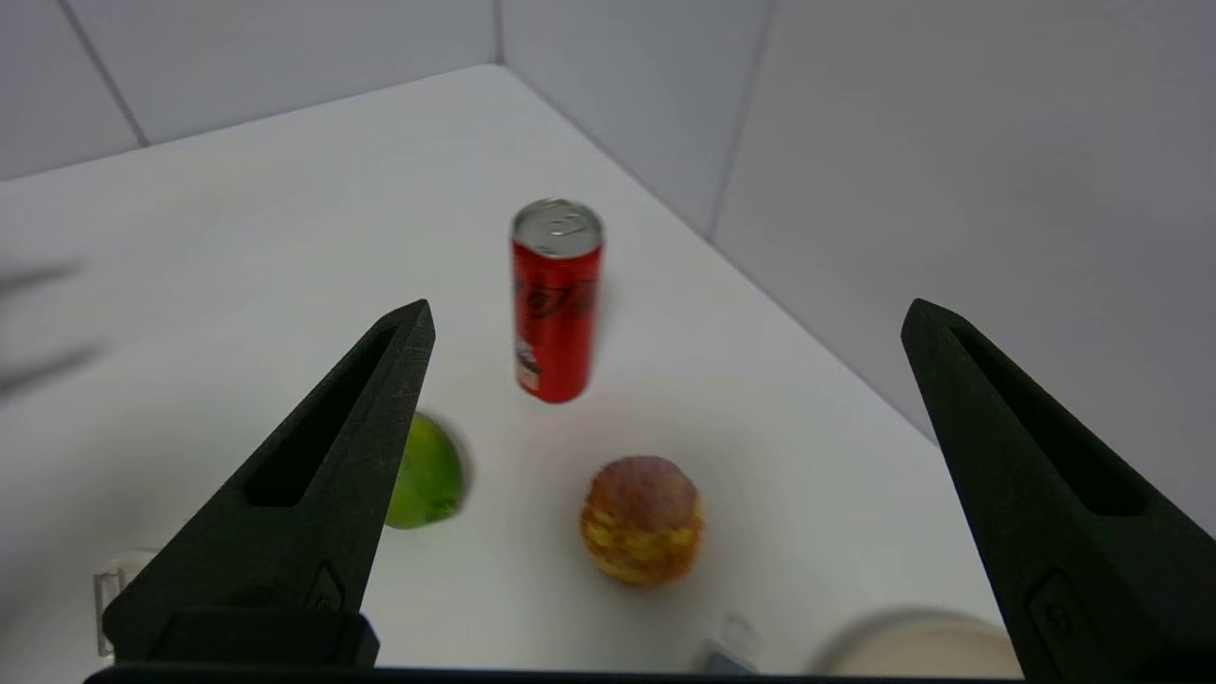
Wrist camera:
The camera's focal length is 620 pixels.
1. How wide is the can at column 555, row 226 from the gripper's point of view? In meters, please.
0.052 meters
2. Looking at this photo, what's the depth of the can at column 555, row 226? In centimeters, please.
37.3 centimeters
